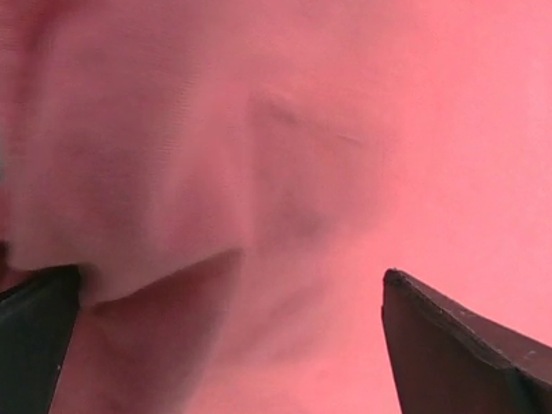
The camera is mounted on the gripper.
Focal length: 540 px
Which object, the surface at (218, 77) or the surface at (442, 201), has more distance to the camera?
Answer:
The surface at (442, 201).
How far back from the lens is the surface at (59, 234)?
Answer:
13 cm.
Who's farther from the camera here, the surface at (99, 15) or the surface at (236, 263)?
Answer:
The surface at (236, 263).
